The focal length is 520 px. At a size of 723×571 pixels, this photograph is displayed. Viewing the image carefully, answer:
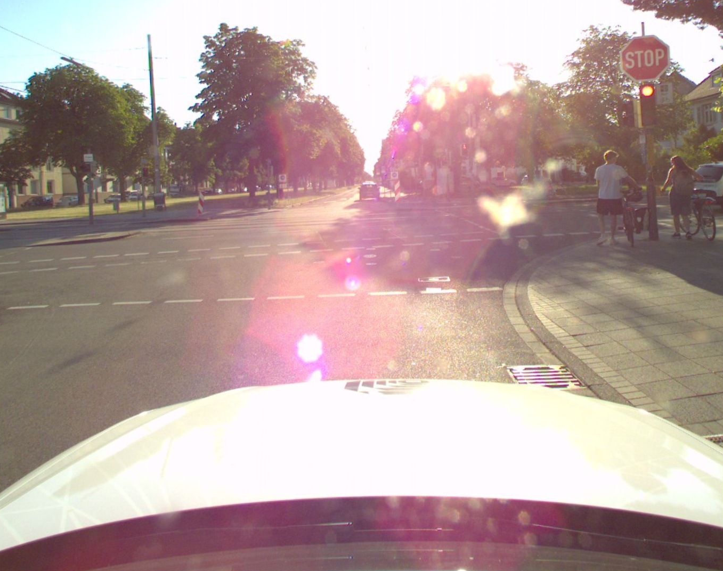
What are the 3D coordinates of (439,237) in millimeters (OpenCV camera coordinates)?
(1960, -1212, 12984)

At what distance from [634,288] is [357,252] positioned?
19.4ft

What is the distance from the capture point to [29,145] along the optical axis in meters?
55.2

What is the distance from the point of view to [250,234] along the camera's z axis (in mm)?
15655

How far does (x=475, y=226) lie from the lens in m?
15.2

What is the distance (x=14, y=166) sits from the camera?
158 feet

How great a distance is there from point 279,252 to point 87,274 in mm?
3745

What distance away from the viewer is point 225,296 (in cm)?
733

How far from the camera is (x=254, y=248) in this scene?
1251 centimetres

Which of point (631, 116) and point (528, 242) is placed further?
point (631, 116)

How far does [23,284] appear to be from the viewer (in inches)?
363

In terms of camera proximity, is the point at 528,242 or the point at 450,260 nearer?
the point at 450,260

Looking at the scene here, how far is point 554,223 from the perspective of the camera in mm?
14672

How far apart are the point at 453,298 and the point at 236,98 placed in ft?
108

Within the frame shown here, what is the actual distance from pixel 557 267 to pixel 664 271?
161cm

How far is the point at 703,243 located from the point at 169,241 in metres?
12.8

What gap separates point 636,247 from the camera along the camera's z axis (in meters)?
9.34

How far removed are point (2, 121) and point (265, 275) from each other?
7358 cm

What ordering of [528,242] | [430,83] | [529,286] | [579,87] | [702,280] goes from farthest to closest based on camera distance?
1. [430,83]
2. [579,87]
3. [528,242]
4. [529,286]
5. [702,280]

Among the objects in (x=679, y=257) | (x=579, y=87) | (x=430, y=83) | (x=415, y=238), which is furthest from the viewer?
(x=430, y=83)

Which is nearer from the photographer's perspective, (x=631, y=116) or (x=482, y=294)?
(x=482, y=294)

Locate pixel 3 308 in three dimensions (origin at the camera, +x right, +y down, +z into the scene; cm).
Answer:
(-485, 26, 738)

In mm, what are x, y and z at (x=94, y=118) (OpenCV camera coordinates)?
(-29106, -17894, 54914)
